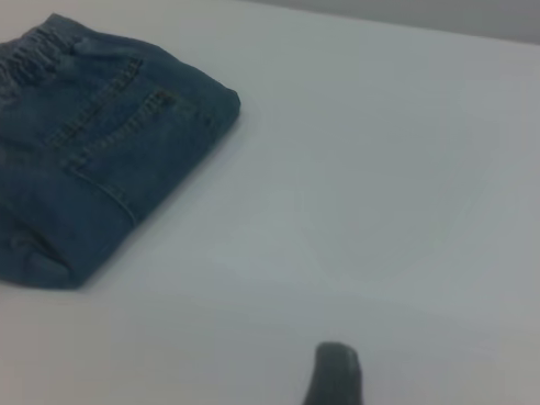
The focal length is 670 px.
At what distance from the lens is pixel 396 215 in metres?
0.561

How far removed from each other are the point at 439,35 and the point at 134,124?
36.3 cm

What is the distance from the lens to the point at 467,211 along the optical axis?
0.565 meters

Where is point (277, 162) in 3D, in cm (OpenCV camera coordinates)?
(0.6, -3.6, 60.4)

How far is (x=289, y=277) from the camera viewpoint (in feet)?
1.707

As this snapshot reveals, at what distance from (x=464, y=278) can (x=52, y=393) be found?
0.313 meters

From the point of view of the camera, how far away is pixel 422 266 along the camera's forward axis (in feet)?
1.725

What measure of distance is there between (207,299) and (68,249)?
0.111 meters

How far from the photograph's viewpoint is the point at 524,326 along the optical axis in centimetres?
49.0

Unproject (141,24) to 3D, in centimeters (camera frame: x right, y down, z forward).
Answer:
(-14.2, -19.7, 74.8)

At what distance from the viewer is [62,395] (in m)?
0.457

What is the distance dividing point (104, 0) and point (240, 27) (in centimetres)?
16.5

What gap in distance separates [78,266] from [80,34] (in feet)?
0.935

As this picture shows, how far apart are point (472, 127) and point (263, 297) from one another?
0.907ft

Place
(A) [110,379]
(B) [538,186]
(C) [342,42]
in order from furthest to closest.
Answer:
(C) [342,42], (B) [538,186], (A) [110,379]

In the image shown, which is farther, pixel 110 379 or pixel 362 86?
pixel 362 86

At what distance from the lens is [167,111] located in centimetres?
59.0

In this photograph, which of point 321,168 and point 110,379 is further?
point 321,168

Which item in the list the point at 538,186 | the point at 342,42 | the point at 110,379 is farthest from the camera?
the point at 342,42

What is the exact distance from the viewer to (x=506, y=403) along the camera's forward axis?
451 millimetres

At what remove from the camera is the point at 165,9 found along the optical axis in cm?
76.8

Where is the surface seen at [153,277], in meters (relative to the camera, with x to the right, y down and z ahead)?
(-0.091, 0.058, 0.519)

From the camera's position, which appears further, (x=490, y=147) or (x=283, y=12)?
(x=283, y=12)
